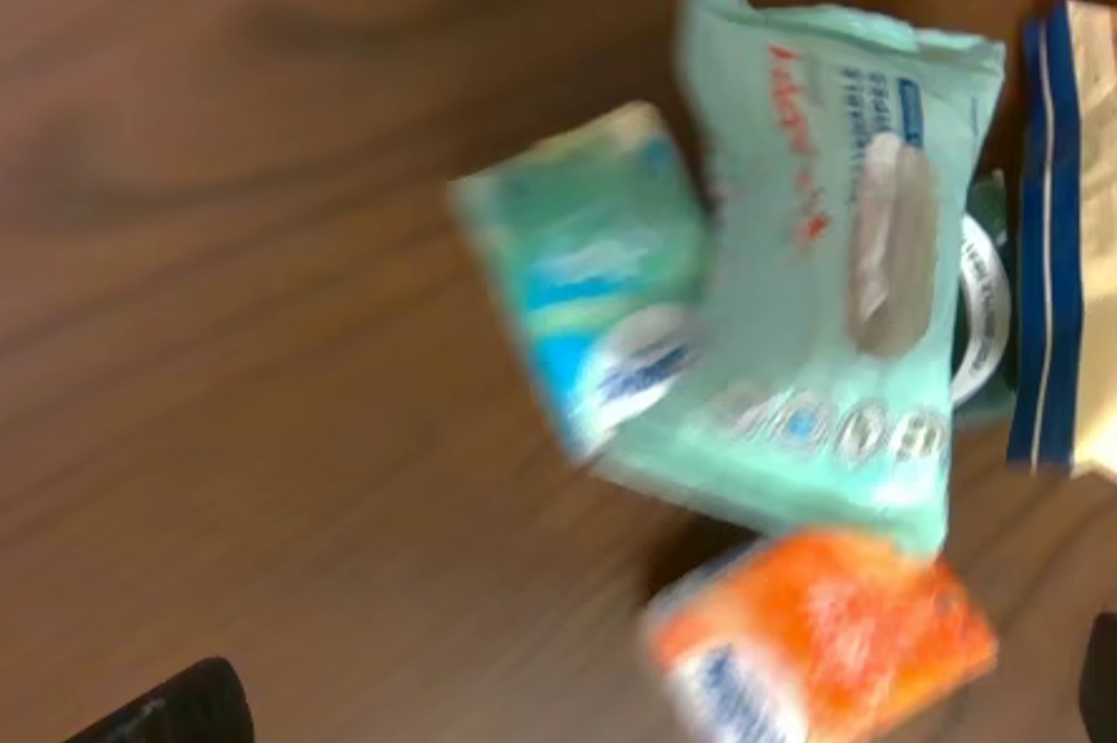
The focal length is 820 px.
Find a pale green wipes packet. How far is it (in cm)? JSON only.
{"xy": [794, 432], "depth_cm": 16.1}
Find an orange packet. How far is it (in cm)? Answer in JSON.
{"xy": [812, 638], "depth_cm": 19.4}
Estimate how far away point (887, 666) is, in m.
0.195
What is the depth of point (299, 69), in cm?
22.2
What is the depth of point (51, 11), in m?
0.221
